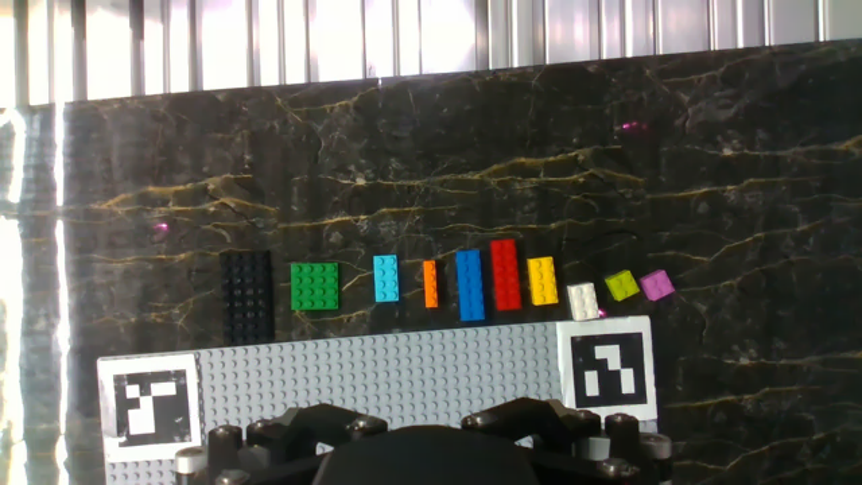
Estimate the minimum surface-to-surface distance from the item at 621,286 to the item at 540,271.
3.5 centimetres
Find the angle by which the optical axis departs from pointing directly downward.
1°
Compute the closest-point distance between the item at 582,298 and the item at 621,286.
1.0 centimetres
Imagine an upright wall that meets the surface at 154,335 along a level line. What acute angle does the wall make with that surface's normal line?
0°
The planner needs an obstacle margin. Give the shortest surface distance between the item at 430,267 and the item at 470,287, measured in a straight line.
1.4 centimetres
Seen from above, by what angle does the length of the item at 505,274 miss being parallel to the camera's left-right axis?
86°
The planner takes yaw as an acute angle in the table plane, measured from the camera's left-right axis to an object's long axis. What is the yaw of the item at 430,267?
90°
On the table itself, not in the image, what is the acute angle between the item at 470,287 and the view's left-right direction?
87°
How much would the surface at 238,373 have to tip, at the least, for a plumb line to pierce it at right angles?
0°
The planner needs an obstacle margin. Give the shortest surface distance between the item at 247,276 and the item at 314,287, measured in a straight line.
1.3 centimetres
